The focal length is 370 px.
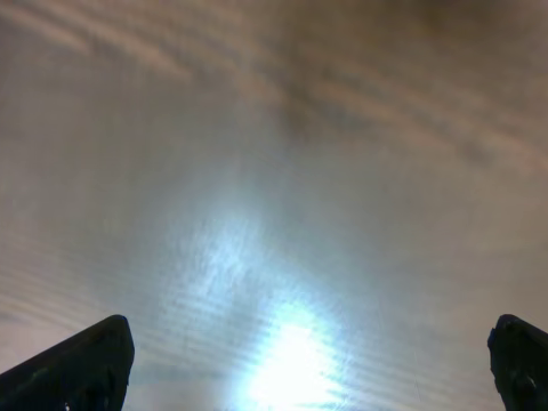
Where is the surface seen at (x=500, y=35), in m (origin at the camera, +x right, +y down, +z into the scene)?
(0.127, -0.095, 0.196)

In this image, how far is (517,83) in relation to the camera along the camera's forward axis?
0.200 meters

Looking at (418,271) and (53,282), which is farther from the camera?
(53,282)

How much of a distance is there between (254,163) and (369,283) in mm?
105

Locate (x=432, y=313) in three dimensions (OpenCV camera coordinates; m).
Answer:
(0.104, 0.071, 0.234)

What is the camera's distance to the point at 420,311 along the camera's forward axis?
234 mm

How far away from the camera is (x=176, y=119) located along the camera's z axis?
0.224 metres

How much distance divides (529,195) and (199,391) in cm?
25.2

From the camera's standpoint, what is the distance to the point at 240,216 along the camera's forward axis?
23.2 centimetres

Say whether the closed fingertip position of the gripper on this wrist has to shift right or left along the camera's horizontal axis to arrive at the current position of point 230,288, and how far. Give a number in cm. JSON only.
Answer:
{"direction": "left", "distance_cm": 3.5}

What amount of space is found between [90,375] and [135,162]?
0.546ft

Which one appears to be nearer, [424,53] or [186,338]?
[424,53]

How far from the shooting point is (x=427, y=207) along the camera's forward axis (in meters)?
0.220

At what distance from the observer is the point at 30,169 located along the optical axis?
0.239 m

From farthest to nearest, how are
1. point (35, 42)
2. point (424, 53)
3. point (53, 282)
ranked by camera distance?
point (53, 282), point (35, 42), point (424, 53)

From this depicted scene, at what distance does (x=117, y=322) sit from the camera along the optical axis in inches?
3.70

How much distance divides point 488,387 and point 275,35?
10.51 inches

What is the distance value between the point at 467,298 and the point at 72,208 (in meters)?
0.257

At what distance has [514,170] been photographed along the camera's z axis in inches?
8.27

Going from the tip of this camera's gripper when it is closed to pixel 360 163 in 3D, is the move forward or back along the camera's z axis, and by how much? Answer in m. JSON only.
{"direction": "forward", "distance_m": 0.124}

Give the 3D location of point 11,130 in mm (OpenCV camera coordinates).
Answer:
(-156, -45, 235)

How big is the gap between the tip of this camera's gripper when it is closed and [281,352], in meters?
0.167

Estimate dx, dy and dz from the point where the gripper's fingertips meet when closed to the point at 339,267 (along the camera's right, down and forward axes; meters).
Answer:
(0.034, 0.006, 0.138)

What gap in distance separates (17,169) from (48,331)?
0.109 m

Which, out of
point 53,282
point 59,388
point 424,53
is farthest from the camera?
point 53,282

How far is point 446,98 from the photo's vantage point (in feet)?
0.675

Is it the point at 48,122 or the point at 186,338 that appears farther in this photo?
the point at 186,338
